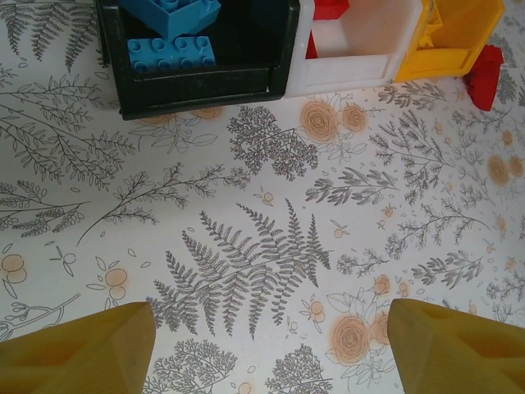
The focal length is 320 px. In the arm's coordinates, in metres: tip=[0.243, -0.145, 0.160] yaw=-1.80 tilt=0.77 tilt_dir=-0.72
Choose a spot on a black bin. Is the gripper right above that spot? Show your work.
Black bin: pixel (206, 82)
Going straight down, the gripper lands at: (184, 287)
Gap right in the picture: about 0.001 m
Gap up in the picture: about 0.135 m
Picture right, in the arm's axes = (cos(yaw), sin(yaw)) = (cos(-1.80), sin(-1.80)) = (-0.227, -0.974)
Picture up, in the arm's axes = (-sin(yaw), cos(yaw)) = (0.974, -0.227)
Move = gap right * picture right + gap up * picture up = 0.001 * (-0.227, -0.974) + 0.135 * (0.974, -0.227) = (0.131, -0.032) m
Goal = tip + move = (0.243, -0.145) + (0.131, -0.032) = (0.374, -0.177) m
Distance to move = sqrt(0.131^2 + (-0.032)^2) = 0.135 m
Lined up (within 0.02 m)? 0.135 >= 0.02, so no
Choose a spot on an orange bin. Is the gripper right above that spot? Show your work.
Orange bin: pixel (451, 49)
Going straight down, the gripper lands at: (184, 287)
Gap right in the picture: about 0.249 m
Gap up in the picture: about 0.227 m
Picture right, in the arm's axes = (cos(yaw), sin(yaw)) = (cos(-1.80), sin(-1.80)) = (-0.227, -0.974)
Picture up, in the arm's axes = (-sin(yaw), cos(yaw)) = (0.974, -0.227)
Move = gap right * picture right + gap up * picture up = 0.249 * (-0.227, -0.974) + 0.227 * (0.974, -0.227) = (0.165, -0.294) m
Goal = tip + move = (0.243, -0.145) + (0.165, -0.294) = (0.408, -0.439) m
Distance to move = sqrt(0.165^2 + (-0.294)^2) = 0.337 m
Lined up (within 0.02 m)? 0.337 >= 0.02, so no
